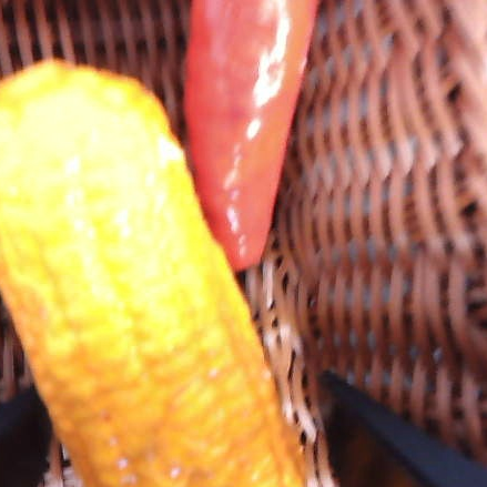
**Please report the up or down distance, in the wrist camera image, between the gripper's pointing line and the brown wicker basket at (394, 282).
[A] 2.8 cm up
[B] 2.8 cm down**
A

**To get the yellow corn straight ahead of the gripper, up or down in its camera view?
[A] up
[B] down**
A

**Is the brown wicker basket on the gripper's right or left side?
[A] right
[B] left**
A

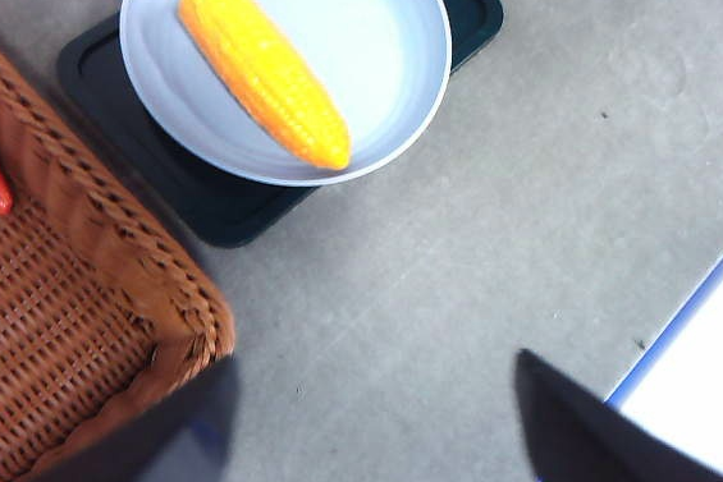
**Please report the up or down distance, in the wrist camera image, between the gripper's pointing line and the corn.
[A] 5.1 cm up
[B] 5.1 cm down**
A

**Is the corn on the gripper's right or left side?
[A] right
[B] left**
B

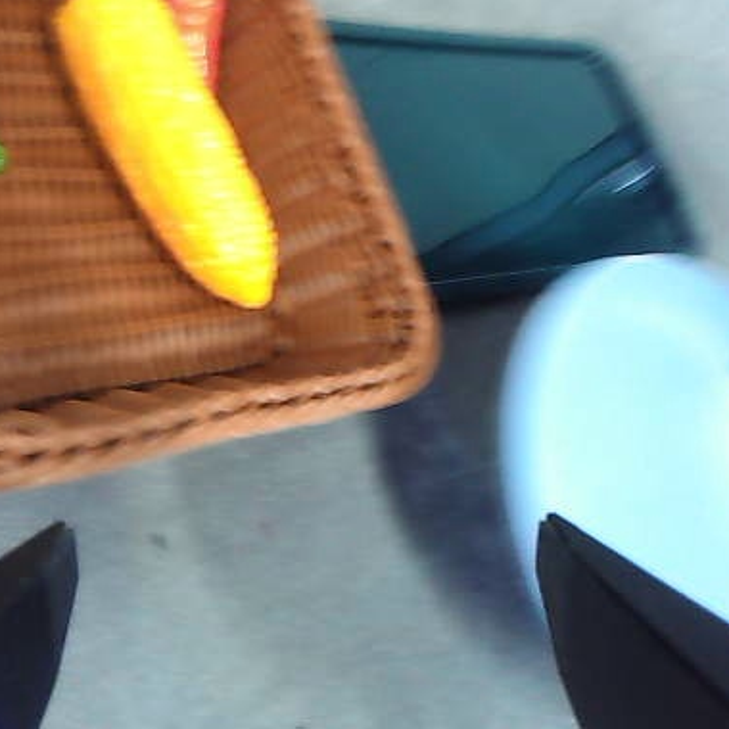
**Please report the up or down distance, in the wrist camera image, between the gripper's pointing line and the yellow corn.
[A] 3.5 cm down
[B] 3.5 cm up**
B

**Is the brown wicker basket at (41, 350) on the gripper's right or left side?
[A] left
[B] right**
A

